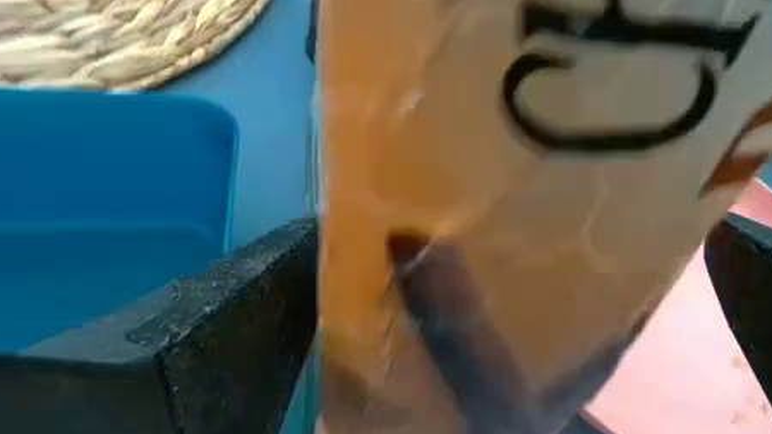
- How far does the arm still need to advance before the fingertips are even with the blue tray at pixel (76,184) (inches)? Just the number.
= 3.5
- Gripper vs the pink plate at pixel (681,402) in the camera picture: move up or move down to point straight at it?
= down
- how far forward must the claw go to be level with the pink plate
Use inches. Just the number.
= 3.6
- Where's the blue tray relative to the claw, left or right?
= left
- The pink plate on the left side of the tool? Answer yes or no.
= no
